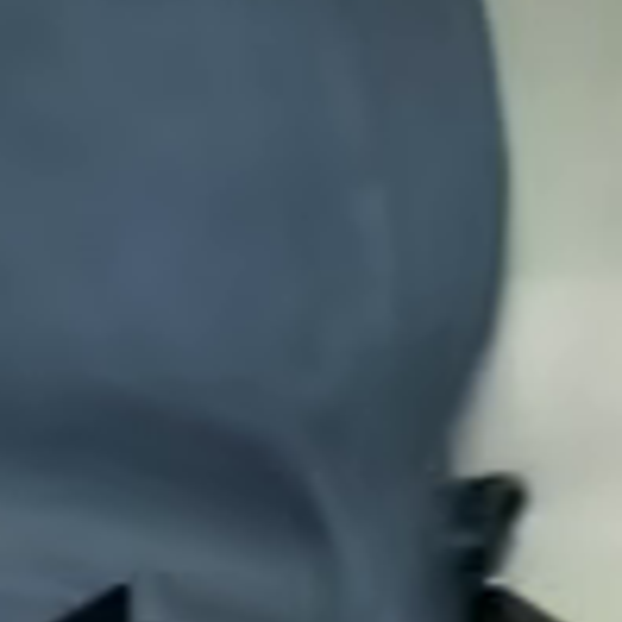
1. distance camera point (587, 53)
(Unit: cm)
16.9 cm
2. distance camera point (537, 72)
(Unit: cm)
17.2 cm
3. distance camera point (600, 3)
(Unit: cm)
16.5 cm
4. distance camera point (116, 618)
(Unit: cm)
18.0 cm
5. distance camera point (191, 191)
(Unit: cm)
20.2 cm
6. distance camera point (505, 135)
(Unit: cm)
17.9 cm
